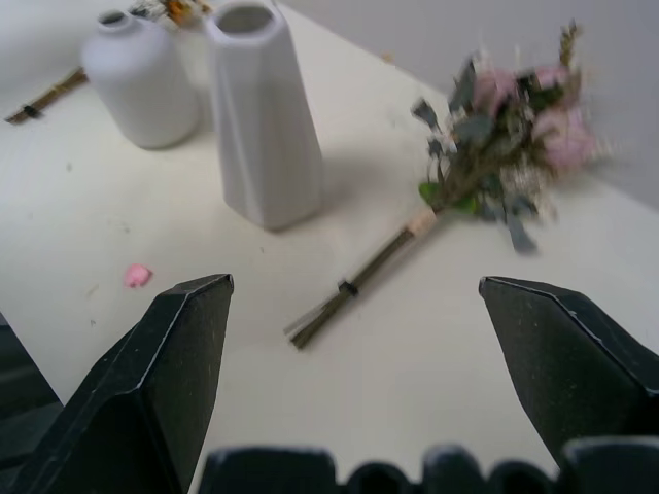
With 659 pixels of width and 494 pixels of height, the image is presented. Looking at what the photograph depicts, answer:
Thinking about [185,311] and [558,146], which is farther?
[558,146]

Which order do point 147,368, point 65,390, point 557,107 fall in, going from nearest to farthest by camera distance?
point 147,368 → point 65,390 → point 557,107

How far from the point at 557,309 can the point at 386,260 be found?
0.745ft

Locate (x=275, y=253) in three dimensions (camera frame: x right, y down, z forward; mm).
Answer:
(-36, 5, 303)

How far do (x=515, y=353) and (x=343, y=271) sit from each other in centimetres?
21.0

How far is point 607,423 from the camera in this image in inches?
2.47

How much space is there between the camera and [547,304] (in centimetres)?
7.7

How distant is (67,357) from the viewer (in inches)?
10.26

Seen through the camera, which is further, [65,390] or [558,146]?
[558,146]

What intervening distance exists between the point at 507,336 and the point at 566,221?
0.875ft

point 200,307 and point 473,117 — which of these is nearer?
point 200,307

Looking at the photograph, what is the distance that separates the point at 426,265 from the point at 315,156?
0.113 metres

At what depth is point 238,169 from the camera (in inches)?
10.71

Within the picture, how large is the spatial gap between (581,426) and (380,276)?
0.743ft

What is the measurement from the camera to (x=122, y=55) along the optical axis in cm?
29.3

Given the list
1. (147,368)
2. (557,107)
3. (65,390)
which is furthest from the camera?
(557,107)

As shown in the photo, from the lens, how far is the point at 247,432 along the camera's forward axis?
9.29 inches

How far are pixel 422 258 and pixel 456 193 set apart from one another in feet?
0.197

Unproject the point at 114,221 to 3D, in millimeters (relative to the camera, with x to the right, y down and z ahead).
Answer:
(-164, -20, 317)

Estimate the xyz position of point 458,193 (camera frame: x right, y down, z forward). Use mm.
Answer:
(105, -41, 316)

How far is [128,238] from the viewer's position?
1.015 feet

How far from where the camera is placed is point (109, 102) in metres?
0.322

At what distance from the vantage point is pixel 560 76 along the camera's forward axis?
312 mm
